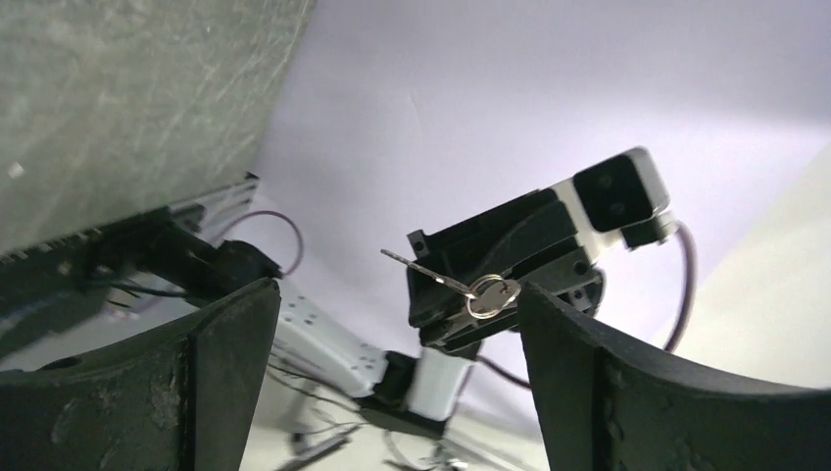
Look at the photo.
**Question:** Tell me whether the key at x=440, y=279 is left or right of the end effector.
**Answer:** right

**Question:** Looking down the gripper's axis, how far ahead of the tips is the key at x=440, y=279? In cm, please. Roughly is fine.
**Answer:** around 4 cm

